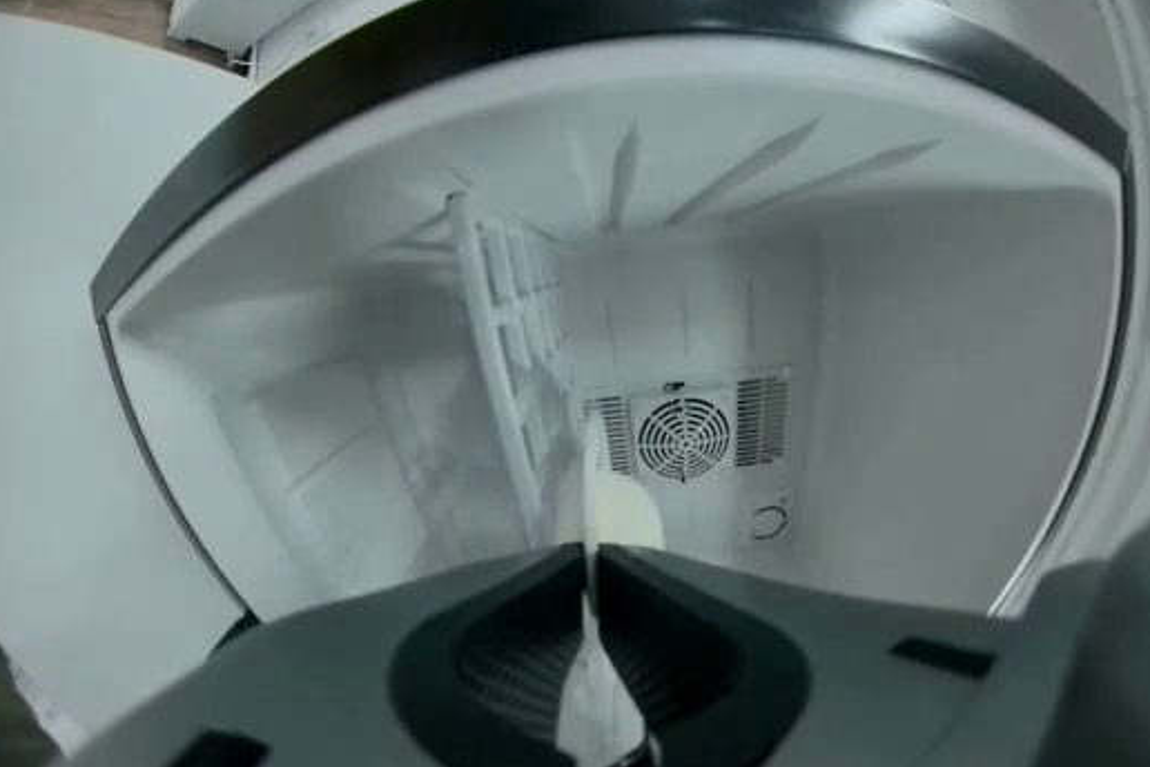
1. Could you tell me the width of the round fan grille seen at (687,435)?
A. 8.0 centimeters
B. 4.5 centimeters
A
